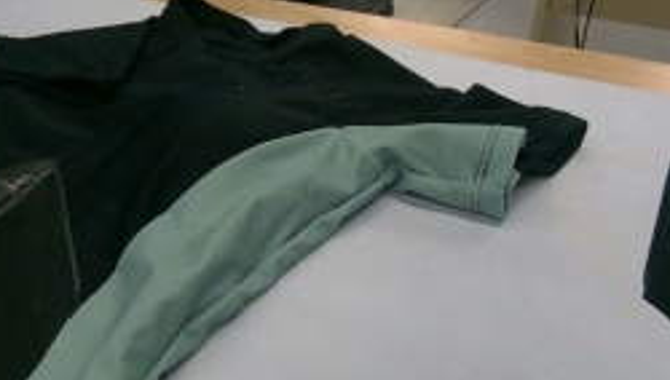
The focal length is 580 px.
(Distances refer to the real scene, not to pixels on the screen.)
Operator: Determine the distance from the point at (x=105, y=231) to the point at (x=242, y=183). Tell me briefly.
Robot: The distance is about 65 mm.
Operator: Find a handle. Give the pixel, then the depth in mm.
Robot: I don't see any handle in this image.
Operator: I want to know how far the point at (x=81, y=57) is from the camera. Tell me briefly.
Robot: It's about 386 mm away.
